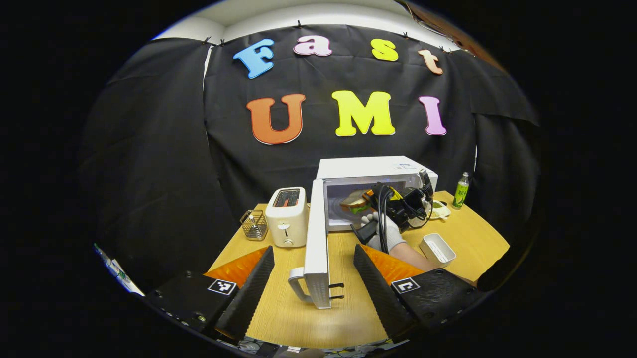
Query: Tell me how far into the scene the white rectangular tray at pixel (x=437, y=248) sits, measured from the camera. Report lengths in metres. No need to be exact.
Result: 0.37 m
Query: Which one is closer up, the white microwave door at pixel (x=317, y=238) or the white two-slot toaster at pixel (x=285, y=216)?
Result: The white microwave door
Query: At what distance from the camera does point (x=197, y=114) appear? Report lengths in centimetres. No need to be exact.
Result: 58 cm
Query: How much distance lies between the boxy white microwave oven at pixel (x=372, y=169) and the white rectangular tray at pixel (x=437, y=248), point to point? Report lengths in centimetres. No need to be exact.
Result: 39 cm
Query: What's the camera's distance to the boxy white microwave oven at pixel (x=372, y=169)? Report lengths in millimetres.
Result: 501 mm
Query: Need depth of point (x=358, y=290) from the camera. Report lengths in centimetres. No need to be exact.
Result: 31 cm
